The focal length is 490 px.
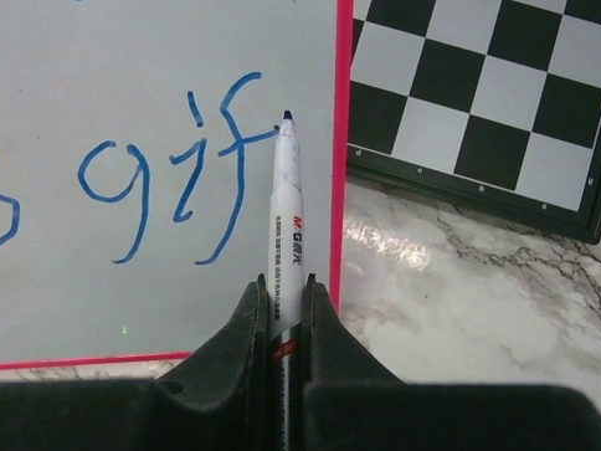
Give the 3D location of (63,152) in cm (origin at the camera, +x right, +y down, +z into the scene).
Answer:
(-9.2, -2.8, 19.1)

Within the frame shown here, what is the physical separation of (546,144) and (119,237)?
0.228m

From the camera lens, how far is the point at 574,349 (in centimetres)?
27.7

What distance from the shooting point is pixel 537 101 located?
0.881 ft

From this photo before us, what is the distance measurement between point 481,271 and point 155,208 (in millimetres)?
187

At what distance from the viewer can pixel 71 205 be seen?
207 mm

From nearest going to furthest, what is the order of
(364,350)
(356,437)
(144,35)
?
(356,437)
(364,350)
(144,35)

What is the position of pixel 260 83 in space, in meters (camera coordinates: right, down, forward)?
(-0.015, -0.052, 0.179)

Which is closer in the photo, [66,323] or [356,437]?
[356,437]

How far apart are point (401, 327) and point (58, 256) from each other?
0.185m

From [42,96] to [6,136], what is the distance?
0.024 metres

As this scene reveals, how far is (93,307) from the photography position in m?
0.248

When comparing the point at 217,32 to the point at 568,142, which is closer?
the point at 217,32

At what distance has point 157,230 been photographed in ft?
0.717

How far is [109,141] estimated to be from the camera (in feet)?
0.622

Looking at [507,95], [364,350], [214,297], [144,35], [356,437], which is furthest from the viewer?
[507,95]

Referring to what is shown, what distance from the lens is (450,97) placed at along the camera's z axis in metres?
0.271

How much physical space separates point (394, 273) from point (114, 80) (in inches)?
7.21

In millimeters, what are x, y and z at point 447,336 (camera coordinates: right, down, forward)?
(86, 65, 282)

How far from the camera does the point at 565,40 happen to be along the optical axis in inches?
10.64

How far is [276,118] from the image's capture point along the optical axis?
0.187m

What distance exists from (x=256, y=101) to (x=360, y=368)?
12.6 centimetres

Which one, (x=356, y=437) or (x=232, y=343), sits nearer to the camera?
(x=356, y=437)
